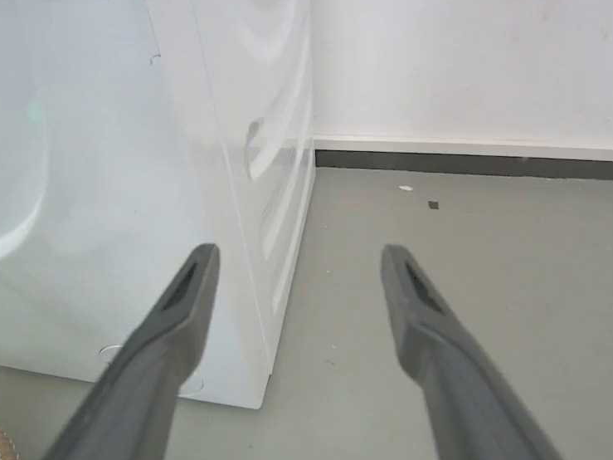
From the surface at (128, 5) to the surface at (249, 418) it is 443 mm.
Relative to the camera, the surface at (128, 5) sits at a depth of 170 mm.
The z-distance from the camera to the surface at (111, 398) is 65 mm.
Relative to the camera, the surface at (183, 424) sits at a depth of 474 mm.
